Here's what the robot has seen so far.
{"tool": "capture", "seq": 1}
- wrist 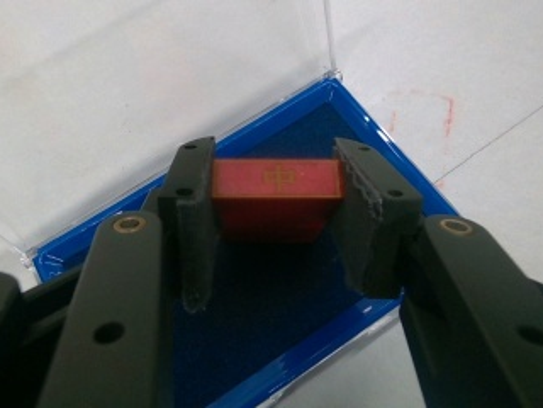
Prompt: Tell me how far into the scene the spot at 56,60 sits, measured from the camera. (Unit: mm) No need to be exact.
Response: 175

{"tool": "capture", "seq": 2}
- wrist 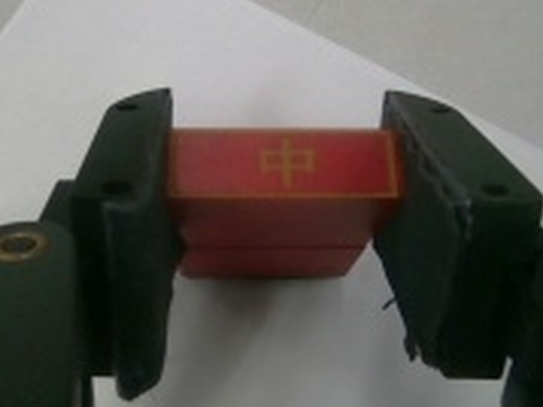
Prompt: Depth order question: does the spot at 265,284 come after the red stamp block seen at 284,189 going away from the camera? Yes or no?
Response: Yes.

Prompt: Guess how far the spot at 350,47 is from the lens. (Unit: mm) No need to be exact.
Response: 151

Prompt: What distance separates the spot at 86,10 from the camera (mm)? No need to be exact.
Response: 146

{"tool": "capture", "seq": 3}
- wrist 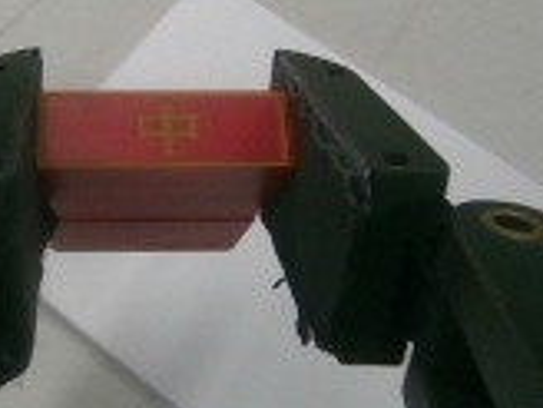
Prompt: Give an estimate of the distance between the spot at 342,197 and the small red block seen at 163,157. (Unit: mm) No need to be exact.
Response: 20

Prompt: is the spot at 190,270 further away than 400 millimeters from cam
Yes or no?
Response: No.

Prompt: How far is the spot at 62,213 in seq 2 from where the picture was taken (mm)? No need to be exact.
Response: 83

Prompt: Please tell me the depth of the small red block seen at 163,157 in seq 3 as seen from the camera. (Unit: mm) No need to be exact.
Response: 81

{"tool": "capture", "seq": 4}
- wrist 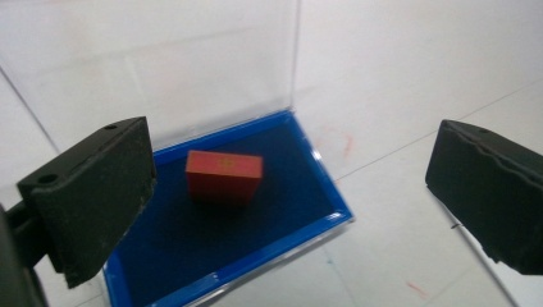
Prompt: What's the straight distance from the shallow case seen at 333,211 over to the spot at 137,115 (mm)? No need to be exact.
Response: 143

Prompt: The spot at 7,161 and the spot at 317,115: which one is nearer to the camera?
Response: spot at 7,161

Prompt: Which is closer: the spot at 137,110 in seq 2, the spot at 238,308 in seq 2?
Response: spot at 137,110 in seq 2

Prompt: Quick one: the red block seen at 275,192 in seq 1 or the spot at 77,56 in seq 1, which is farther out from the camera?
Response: spot at 77,56 in seq 1

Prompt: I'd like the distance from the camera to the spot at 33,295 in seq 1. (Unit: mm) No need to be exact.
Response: 64

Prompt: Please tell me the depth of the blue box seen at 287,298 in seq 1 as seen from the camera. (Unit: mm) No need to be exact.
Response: 121

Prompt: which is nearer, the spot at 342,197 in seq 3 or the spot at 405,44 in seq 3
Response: spot at 342,197 in seq 3

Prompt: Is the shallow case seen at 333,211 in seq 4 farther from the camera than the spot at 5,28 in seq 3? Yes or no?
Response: No.

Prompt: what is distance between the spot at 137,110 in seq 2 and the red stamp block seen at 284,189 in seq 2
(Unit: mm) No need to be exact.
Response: 26

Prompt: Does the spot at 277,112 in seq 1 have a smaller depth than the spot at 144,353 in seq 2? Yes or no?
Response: No.

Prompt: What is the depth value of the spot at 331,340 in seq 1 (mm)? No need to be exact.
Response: 116

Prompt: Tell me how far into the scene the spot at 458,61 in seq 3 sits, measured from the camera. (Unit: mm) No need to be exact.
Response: 229

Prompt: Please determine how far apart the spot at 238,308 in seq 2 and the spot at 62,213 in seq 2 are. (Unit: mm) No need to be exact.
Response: 53

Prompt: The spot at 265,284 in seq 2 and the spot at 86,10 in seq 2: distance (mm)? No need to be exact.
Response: 73

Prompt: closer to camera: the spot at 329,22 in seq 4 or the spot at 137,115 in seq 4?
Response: spot at 137,115 in seq 4

